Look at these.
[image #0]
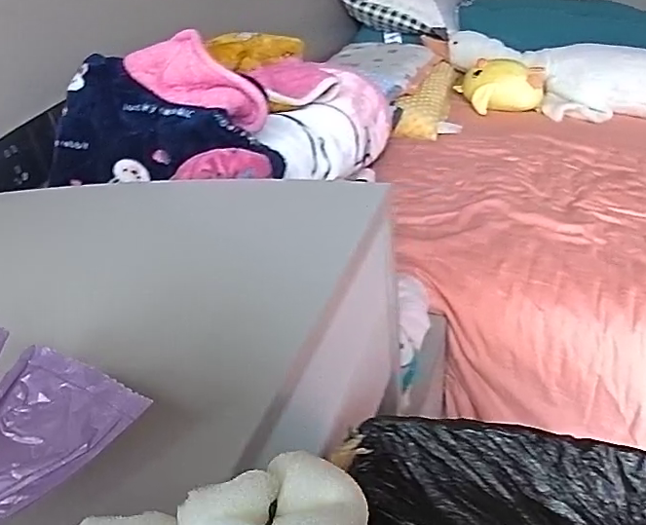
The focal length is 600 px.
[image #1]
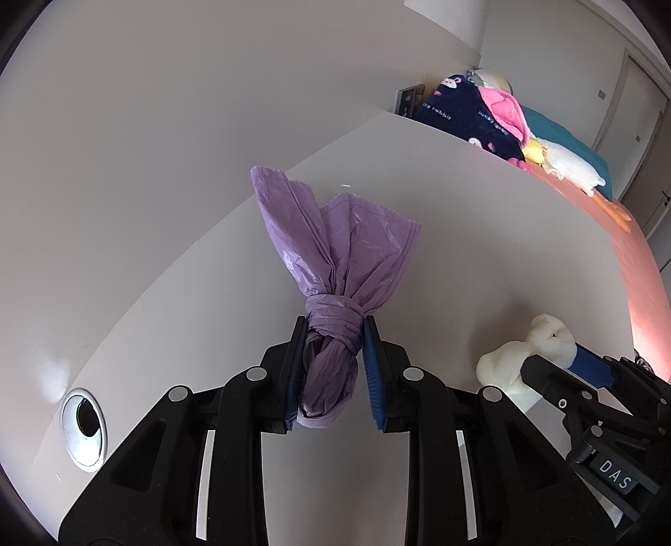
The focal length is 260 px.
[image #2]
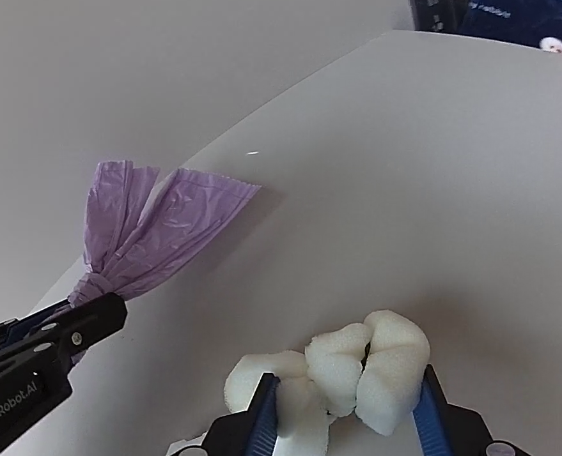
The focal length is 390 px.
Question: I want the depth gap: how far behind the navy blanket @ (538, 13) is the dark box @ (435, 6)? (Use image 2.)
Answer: 0.084m

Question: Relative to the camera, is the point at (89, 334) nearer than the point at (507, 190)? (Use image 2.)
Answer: Yes

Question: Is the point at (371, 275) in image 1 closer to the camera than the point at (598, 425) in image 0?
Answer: Yes

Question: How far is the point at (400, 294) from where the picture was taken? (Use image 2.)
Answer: 0.167m

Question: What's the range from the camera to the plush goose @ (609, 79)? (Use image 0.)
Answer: 1.372m

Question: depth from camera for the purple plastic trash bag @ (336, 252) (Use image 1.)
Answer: 0.140m

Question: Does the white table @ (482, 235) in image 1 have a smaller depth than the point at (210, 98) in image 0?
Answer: Yes

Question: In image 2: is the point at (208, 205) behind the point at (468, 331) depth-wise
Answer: Yes

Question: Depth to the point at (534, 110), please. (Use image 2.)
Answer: 0.229m

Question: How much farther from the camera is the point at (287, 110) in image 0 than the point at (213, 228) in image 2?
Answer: 0.674m

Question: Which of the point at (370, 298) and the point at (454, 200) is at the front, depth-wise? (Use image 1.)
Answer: The point at (370, 298)

